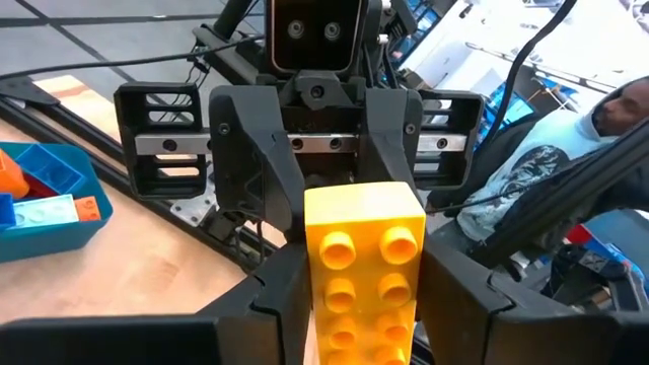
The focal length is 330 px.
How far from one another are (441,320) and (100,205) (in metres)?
0.419

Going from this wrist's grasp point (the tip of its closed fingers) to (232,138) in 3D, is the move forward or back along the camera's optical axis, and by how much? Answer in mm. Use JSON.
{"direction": "forward", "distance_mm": 19}

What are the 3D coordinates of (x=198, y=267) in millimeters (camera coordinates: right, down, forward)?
(-191, 120, 484)

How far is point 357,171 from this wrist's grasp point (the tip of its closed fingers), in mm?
49

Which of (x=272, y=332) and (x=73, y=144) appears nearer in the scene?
(x=272, y=332)

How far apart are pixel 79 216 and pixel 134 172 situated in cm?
27.9

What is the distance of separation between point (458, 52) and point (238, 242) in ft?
15.195

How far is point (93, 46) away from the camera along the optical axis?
2.029 metres

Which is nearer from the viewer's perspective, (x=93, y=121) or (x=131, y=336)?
(x=131, y=336)

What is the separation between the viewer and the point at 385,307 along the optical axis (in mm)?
95

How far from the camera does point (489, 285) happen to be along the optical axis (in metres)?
0.067

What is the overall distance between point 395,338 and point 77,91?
67.1cm

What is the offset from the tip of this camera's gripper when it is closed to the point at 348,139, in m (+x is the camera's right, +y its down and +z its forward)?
(0.000, -0.041, 0.043)

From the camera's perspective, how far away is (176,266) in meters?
0.463

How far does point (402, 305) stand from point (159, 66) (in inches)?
107.46

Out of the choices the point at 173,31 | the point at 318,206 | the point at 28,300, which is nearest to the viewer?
the point at 318,206

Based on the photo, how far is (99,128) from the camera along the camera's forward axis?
530 millimetres

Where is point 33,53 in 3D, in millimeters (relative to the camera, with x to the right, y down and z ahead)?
(-1527, -691, 1694)

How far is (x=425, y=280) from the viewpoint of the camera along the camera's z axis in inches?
3.42

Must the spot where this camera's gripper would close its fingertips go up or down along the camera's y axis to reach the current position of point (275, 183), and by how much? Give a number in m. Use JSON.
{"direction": "up", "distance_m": 0.020}

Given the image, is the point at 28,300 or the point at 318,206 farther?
the point at 28,300

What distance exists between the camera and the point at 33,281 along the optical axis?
1.129 ft

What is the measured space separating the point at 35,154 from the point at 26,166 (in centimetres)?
1.6

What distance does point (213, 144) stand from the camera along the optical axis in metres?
0.129

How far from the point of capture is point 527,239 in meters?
0.476

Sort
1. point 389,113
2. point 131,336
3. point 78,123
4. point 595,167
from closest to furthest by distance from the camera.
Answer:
point 131,336
point 389,113
point 595,167
point 78,123

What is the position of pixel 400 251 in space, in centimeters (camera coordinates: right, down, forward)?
(1.9, 1.8, 8.7)
